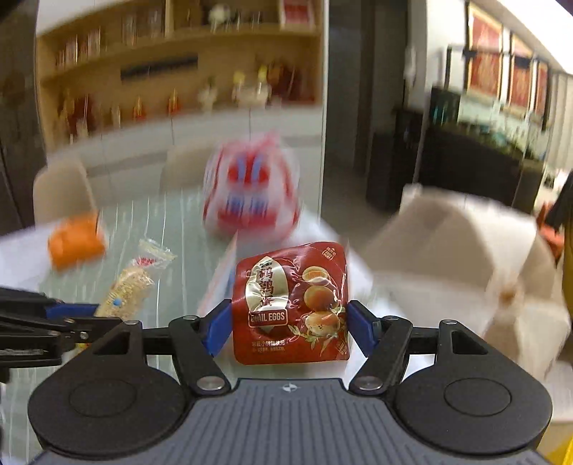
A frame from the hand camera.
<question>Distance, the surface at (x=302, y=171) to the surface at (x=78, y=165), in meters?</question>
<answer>About 1.29 m</answer>
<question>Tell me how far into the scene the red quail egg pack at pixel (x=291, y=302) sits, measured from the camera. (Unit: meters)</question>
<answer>About 0.13 m</answer>
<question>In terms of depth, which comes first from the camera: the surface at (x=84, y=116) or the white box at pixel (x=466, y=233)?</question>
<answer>The white box at pixel (x=466, y=233)</answer>
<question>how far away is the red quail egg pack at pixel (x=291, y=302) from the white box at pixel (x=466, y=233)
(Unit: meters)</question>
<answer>About 0.49 m</answer>
